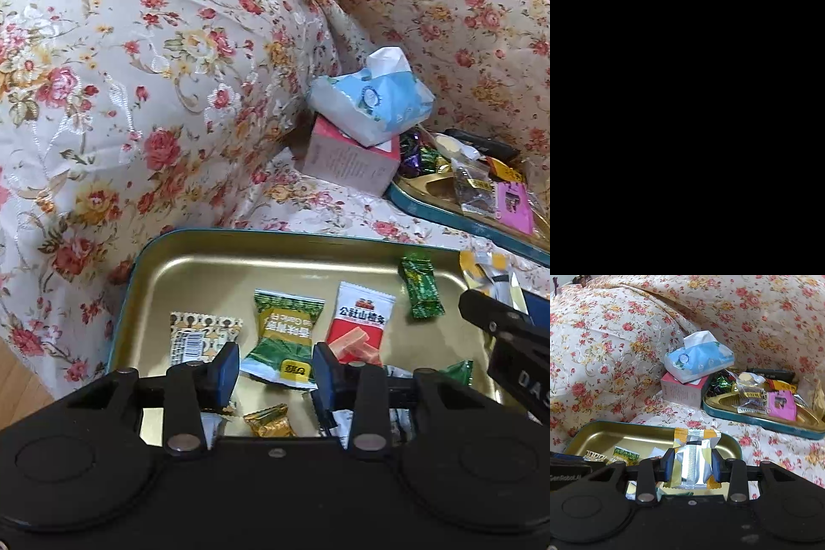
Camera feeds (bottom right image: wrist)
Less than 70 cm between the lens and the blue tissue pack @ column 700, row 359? Yes
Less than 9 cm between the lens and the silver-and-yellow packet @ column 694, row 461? No
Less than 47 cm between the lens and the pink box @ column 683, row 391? Yes
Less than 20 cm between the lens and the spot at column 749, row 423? No
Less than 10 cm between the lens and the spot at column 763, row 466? Yes
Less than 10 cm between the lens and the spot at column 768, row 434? No
